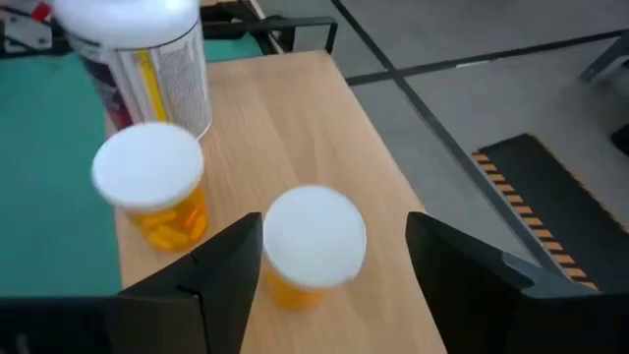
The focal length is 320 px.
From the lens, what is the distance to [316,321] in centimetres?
17.9

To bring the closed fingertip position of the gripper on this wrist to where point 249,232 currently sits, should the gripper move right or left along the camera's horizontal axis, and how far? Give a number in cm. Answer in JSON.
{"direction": "left", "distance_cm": 2.8}

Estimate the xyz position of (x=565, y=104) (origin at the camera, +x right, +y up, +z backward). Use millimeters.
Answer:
(1676, 466, -2104)

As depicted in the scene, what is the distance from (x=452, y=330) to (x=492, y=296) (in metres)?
0.021

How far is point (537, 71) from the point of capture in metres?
2.274

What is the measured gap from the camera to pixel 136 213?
14.1cm

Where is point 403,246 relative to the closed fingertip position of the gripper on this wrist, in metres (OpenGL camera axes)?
(0.049, -0.029, -0.104)

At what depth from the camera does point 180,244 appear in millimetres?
183

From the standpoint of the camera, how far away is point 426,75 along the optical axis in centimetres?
202.0

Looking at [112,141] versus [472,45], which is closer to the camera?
[112,141]

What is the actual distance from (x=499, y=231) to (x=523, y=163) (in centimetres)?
49.9

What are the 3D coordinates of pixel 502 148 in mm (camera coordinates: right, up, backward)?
(1043, 143, -1752)

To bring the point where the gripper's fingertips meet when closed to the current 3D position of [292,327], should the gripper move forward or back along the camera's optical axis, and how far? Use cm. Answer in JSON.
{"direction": "forward", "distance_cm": 6.6}

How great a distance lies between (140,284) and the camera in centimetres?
6.1

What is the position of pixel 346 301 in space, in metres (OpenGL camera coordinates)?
(0.019, -0.074, -0.187)

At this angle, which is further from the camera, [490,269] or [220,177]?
[220,177]

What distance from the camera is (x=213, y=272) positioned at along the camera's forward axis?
0.213 feet

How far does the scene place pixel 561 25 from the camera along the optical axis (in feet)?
9.018

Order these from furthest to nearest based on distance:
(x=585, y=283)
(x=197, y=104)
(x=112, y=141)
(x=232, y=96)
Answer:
(x=585, y=283)
(x=232, y=96)
(x=197, y=104)
(x=112, y=141)

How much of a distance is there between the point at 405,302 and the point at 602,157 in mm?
2352

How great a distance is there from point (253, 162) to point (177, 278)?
17.1cm

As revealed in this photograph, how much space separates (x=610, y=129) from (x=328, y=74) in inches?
101.31

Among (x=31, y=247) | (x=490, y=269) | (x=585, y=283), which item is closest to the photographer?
(x=490, y=269)

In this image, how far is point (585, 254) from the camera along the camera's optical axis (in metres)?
1.452

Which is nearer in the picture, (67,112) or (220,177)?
(220,177)

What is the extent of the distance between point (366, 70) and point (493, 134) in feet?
2.705

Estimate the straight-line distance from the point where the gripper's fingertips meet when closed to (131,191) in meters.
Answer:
0.090
